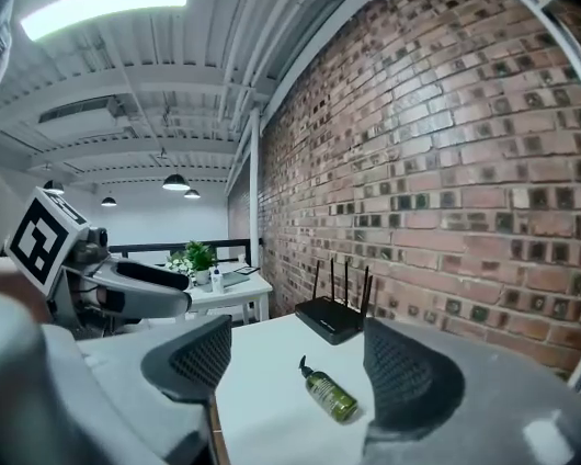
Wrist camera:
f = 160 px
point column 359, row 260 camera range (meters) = 0.675
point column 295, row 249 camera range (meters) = 1.219
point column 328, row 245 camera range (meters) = 0.869
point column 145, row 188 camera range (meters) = 3.931
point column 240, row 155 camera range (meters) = 3.142
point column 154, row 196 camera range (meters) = 4.089
